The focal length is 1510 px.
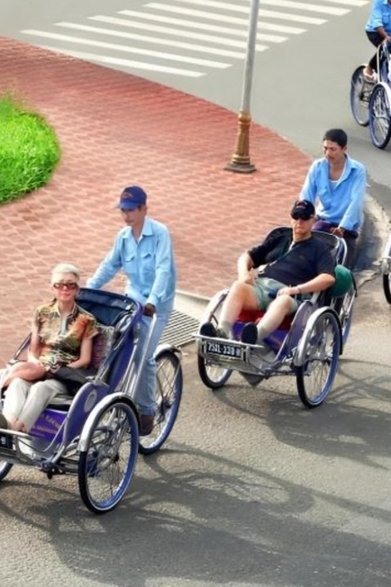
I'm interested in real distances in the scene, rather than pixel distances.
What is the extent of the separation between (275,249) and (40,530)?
3.70 m

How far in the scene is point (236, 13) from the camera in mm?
25464

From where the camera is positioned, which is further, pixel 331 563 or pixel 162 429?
pixel 162 429

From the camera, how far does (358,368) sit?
1228 centimetres

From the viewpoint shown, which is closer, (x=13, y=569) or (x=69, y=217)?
(x=13, y=569)

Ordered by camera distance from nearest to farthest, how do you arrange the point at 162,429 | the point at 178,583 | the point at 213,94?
1. the point at 178,583
2. the point at 162,429
3. the point at 213,94

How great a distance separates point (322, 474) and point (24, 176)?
25.0 ft

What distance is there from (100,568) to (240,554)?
85 cm

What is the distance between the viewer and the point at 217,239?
1536 centimetres

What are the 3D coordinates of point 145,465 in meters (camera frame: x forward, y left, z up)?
(10.23, 0.34, -1.17)

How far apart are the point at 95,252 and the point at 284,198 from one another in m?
3.04

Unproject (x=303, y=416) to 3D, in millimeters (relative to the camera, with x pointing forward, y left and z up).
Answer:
(11207, -800, -914)

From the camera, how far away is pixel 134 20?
80.4 feet

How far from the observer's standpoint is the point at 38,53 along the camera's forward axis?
73.4ft

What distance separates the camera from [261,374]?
11.0 m

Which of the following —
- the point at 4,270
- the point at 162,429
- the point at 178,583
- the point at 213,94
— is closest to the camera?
the point at 178,583

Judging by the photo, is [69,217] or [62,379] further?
[69,217]

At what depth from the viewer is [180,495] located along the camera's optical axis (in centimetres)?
977

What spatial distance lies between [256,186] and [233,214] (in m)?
1.22

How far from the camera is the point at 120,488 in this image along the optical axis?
9589mm

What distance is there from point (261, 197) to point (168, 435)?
6.74 metres

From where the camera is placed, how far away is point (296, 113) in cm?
2049

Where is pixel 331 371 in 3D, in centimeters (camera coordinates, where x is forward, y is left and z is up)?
(1155, -105, -60)
